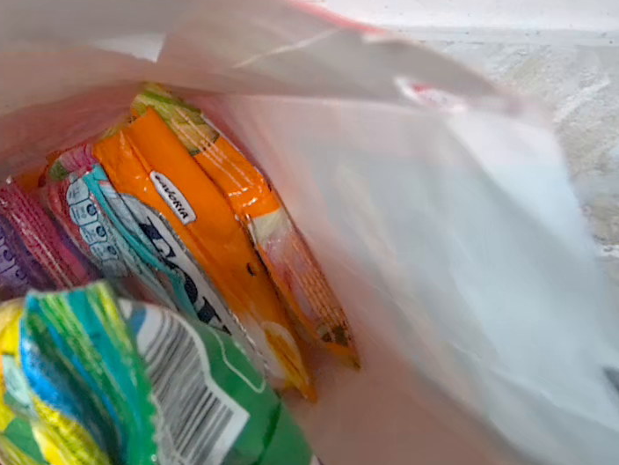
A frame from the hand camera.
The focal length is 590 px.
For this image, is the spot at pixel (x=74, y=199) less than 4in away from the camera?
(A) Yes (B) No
B
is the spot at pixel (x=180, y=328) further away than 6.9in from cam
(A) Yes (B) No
B
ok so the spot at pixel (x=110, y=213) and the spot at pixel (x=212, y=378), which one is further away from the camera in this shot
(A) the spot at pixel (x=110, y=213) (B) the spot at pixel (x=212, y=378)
A
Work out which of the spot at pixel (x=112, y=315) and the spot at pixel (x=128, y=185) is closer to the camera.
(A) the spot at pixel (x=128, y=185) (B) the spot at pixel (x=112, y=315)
B
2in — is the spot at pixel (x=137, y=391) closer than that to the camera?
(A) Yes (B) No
B
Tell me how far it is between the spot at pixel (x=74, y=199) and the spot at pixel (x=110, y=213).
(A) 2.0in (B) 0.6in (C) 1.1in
B
